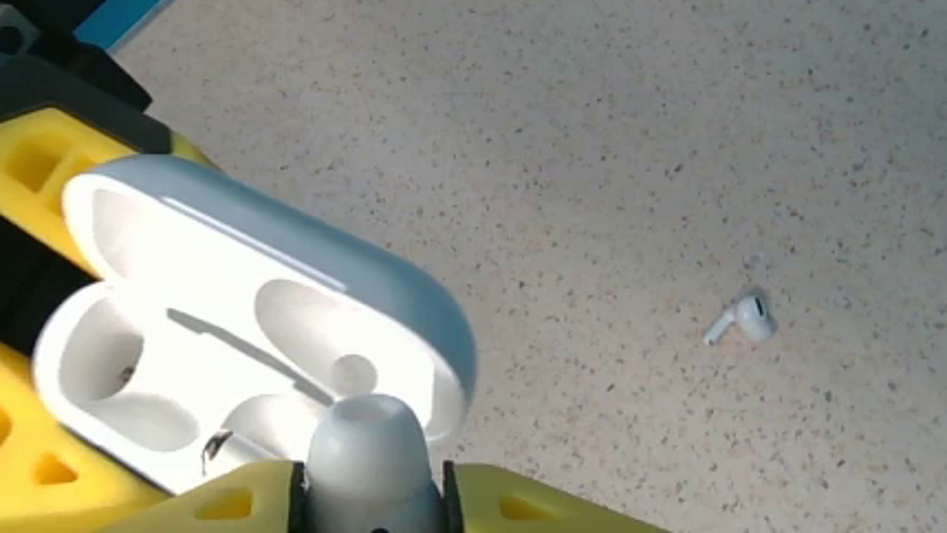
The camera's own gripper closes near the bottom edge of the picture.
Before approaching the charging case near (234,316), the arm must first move 1.8 cm to the left and 0.9 cm up.
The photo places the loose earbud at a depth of 41.3 cm.
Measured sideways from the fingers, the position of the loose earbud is 17.6 cm to the right.
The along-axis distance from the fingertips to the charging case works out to 2.4 cm.
